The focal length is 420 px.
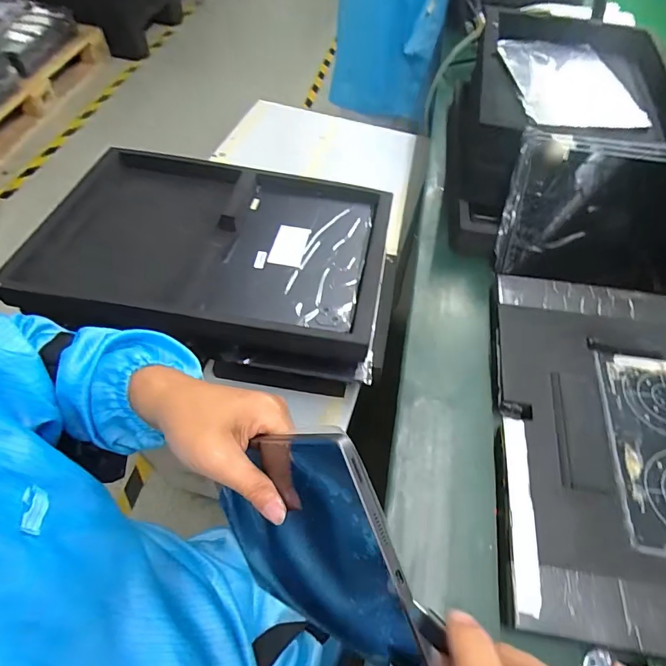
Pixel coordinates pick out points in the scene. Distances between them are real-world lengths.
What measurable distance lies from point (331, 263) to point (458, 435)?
0.879 feet

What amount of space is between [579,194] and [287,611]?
601 millimetres

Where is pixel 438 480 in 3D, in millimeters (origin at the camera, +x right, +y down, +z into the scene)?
(106, 148, 399)

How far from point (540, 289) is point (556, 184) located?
0.122 metres

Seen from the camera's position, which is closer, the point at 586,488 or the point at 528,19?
the point at 586,488

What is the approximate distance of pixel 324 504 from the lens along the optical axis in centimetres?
42.4

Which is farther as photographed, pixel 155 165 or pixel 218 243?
pixel 155 165

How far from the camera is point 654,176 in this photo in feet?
1.559

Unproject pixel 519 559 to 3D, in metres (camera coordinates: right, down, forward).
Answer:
(0.159, 0.192, 0.330)

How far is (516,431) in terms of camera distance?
0.397 meters

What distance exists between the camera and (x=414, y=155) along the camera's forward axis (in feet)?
3.279

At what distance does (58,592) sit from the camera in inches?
10.03

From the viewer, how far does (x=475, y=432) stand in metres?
0.439

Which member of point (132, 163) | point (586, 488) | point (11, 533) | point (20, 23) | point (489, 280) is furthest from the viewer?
point (20, 23)

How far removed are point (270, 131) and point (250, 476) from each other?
40.17 inches

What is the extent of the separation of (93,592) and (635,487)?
17.73 inches

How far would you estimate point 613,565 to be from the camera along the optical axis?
320mm

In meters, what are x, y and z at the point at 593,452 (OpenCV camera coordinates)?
(0.251, 0.116, 0.379)

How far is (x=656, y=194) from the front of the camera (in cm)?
48.2

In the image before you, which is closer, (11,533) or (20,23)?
(11,533)

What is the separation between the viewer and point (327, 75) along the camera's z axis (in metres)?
2.189

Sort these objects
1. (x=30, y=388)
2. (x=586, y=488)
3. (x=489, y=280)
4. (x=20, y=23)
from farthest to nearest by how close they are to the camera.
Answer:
(x=20, y=23) > (x=489, y=280) > (x=586, y=488) > (x=30, y=388)
